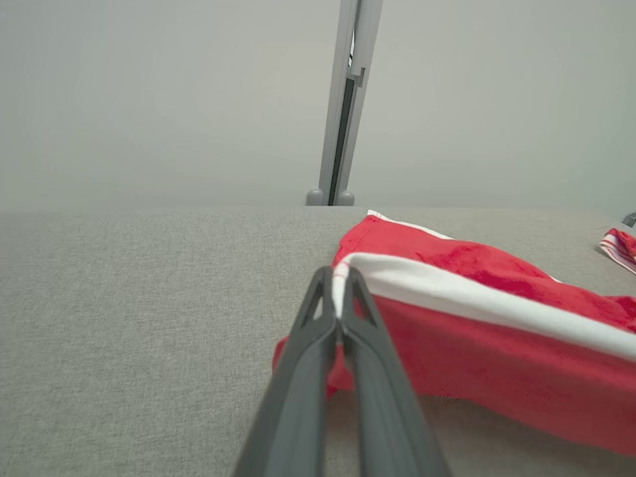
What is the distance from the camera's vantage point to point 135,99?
24.39 inches

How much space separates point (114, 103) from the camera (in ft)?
2.025

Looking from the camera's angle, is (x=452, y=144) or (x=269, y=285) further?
(x=452, y=144)

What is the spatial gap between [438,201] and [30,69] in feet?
2.833

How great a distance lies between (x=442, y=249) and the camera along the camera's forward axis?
0.334 m

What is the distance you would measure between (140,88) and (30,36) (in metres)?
0.166

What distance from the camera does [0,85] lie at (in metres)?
0.570

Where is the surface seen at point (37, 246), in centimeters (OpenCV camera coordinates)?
(-26.7, 0.8, 32.6)

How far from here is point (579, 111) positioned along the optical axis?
0.761 metres

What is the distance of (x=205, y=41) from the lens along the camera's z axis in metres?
0.588

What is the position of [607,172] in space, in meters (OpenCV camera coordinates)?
(0.859, -0.199, 0.886)

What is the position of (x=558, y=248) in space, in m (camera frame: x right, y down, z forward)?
(0.324, 0.012, 0.409)

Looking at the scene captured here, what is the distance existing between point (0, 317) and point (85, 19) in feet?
1.705

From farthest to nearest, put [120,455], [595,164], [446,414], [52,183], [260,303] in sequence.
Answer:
[595,164] → [52,183] → [260,303] → [446,414] → [120,455]

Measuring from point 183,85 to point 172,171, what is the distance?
0.174 metres

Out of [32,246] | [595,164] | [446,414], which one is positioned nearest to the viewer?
[446,414]

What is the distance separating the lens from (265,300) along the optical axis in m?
0.278

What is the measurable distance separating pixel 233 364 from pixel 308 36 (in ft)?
1.956

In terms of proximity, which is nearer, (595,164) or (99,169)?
(99,169)

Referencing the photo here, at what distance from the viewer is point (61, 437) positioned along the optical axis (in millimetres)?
181

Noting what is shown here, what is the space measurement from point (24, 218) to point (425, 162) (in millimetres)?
731

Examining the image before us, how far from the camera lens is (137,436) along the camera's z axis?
18.4 centimetres

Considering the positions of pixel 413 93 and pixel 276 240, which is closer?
pixel 276 240
